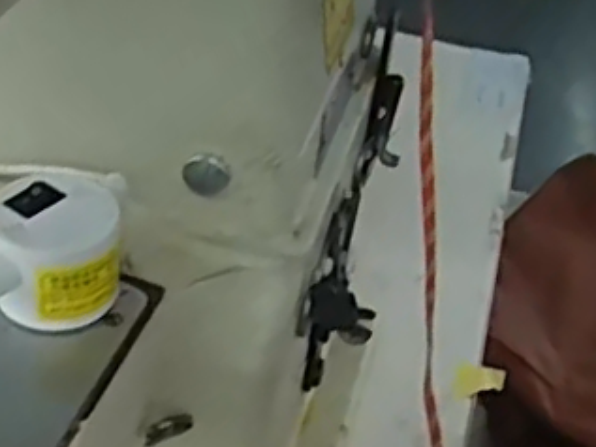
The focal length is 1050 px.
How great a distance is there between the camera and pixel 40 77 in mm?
323

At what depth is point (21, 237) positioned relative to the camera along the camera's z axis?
28.5 centimetres

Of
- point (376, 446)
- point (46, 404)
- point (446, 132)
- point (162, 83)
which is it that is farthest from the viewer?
point (446, 132)

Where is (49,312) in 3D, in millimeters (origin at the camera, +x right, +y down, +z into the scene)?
(-69, 25, 291)

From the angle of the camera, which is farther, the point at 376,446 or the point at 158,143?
the point at 376,446

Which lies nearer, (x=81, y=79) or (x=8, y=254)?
(x=8, y=254)

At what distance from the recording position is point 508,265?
0.73m

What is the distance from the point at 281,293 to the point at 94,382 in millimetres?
73

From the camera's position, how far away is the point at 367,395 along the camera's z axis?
484mm

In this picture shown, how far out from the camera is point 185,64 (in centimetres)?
30.5

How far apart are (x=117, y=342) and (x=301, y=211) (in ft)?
0.26

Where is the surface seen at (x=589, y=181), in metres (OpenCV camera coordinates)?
(0.228, -0.033, 0.819)

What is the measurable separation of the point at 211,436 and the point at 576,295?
431mm

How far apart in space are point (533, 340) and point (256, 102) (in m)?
0.44

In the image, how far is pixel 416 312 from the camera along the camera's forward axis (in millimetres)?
554

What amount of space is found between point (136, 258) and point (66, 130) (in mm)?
45

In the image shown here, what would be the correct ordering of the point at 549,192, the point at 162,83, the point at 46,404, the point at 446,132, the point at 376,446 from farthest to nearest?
the point at 549,192
the point at 446,132
the point at 376,446
the point at 162,83
the point at 46,404

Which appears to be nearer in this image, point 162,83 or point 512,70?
point 162,83

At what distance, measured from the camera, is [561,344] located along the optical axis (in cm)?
70.1

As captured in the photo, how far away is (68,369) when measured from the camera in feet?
0.95

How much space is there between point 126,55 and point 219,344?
0.314ft

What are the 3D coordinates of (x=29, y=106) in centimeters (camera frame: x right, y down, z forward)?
(-8.4, -3.7, 32.8)

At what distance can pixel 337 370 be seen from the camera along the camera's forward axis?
503 millimetres
